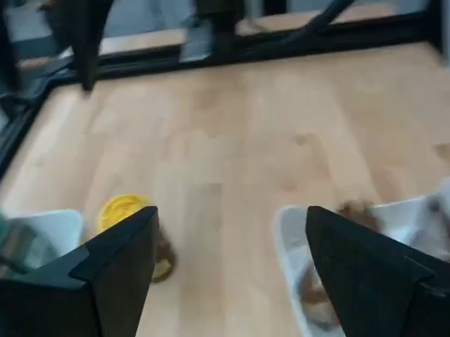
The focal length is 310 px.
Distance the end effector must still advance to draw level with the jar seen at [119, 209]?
14.5 centimetres.
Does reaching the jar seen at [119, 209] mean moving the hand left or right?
Left.
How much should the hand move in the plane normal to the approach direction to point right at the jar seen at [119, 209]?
8.6 centimetres to the left / 6.8 centimetres down.
